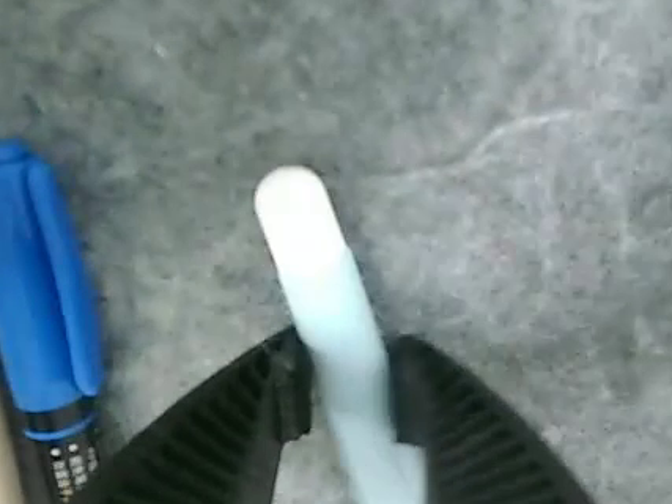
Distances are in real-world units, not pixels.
A straight line from point (452, 500) to point (620, 356) would be 5.0 cm long.
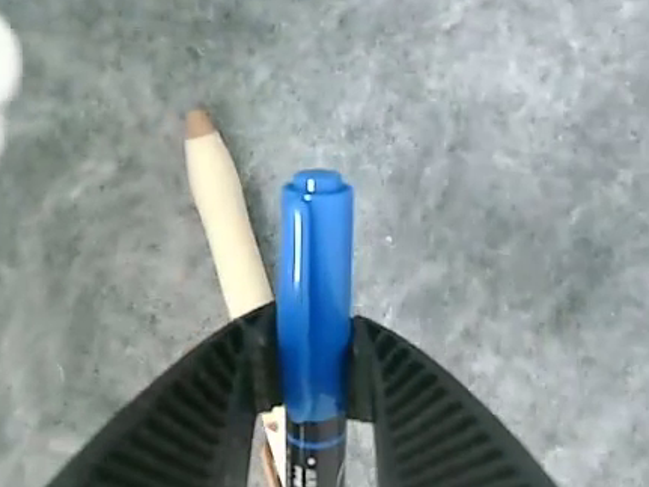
A straight line from point (484, 436) to point (341, 293) would be 3.5 cm long.
